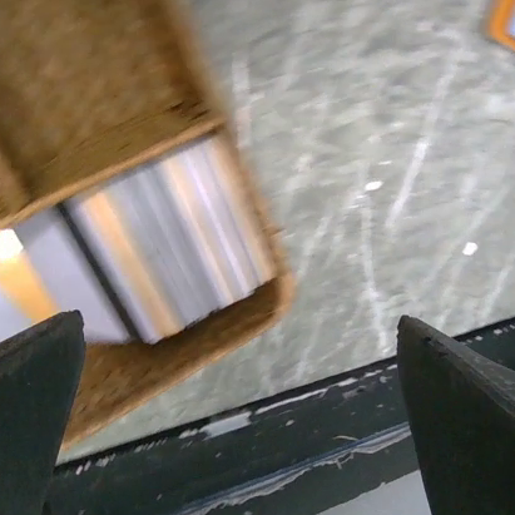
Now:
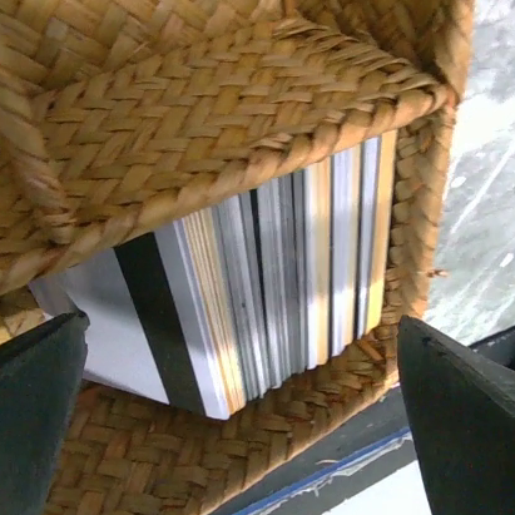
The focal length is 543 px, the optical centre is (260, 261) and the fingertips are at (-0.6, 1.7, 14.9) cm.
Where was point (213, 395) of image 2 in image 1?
[145, 324]
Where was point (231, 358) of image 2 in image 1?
[157, 299]
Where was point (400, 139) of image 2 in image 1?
[218, 151]
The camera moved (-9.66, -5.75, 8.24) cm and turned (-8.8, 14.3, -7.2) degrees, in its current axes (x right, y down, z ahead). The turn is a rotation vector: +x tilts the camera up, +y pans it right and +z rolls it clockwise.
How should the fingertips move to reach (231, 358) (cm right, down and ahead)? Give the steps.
Match in image 1: (157, 299)
Lens distortion: small
With the camera's turn undone = (157, 299) rotated by (8.8, -14.3, 7.2) degrees = (7, 191)
Disparity in x = 7 - 231 = -224 px
Pixels from centre = 7 - 260 = -253 px
Depth = (focal length · move right - pixels from centre · move ahead) / disparity = (543 · (-9.66) - (-253) · 8.24) / (-224) = (-5245.38 - (-2084.72)) / (-224) = -3160.66 / (-224) = 14.1 cm
Right of the camera = (x - centre x) · depth / focal length = (231 - 260) · 14.1 / 543 = -0.8 cm
Down from the camera = (y - centre y) · depth / focal length = (358 - 261) · 14.1 / 543 = 2.5 cm
From the fingertips = (right, down, depth) - fingertips = (-0.8, 2.5, 14.1) - (-0.6, 1.7, 14.9) = (-0.2, 0.8, -0.8) cm
If I closed now, would that point be between the fingertips? yes
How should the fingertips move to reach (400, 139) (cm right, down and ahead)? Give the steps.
Match in image 1: (218, 151)
Lens distortion: small
With the camera's turn undone = (218, 151) rotated by (8.8, -14.3, 7.2) degrees = (92, 38)
Disparity in x = 92 - 400 = -308 px
Pixels from centre = 92 - 260 = -168 px
Depth = (focal length · move right - pixels from centre · move ahead) / disparity = (543 · (-9.66) - (-168) · 8.24) / (-308) = (-5245.38 - (-1384.32)) / (-308) = -3861.06 / (-308) = 12.5 cm
Right of the camera = (x - centre x) · depth / focal length = (400 - 260) · 12.5 / 543 = 3.2 cm
Down from the camera = (y - centre y) · depth / focal length = (139 - 261) · 12.5 / 543 = -2.8 cm
From the fingertips = (right, down, depth) - fingertips = (3.2, -2.8, 12.5) - (-0.6, 1.7, 14.9) = (3.8, -4.5, -2.4) cm
If I closed now, would that point be between the fingertips? no
